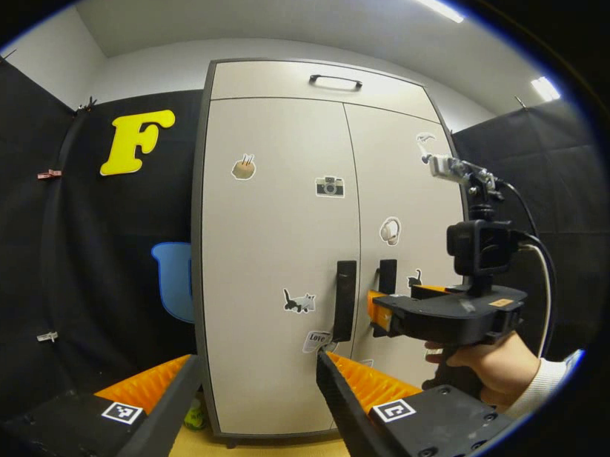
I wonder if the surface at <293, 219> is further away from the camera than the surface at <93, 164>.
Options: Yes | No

No

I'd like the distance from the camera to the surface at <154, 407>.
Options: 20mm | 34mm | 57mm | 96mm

57mm

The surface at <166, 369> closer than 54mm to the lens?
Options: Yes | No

No

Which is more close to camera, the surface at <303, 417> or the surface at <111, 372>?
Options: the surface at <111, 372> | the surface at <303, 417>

the surface at <303, 417>

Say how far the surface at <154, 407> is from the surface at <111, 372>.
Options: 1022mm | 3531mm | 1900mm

1022mm

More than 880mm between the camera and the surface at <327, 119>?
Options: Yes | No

No

